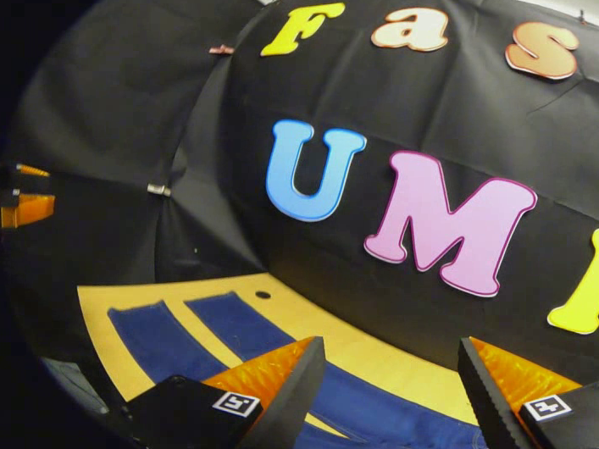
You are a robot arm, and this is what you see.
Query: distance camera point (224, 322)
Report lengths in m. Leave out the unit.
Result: 0.758
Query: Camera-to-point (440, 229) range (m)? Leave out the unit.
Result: 0.567
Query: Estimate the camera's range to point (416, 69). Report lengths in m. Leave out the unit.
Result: 0.579
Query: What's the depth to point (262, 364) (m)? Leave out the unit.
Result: 0.119
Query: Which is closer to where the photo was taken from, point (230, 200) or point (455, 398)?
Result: point (455, 398)
